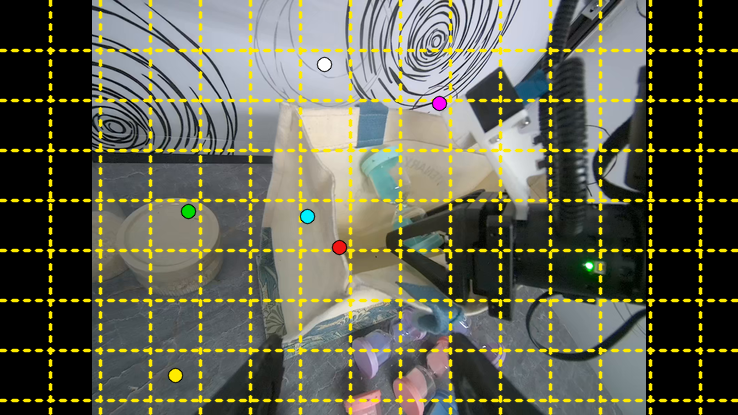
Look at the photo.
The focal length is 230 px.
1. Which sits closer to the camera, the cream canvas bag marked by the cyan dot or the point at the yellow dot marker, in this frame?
the cream canvas bag marked by the cyan dot
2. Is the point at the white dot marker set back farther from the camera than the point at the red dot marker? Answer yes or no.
yes
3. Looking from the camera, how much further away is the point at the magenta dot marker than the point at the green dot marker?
29.0 centimeters
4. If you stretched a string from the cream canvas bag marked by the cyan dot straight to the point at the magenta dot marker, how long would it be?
48.2 centimeters
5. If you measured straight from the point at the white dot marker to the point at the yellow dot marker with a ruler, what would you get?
41.4 centimeters
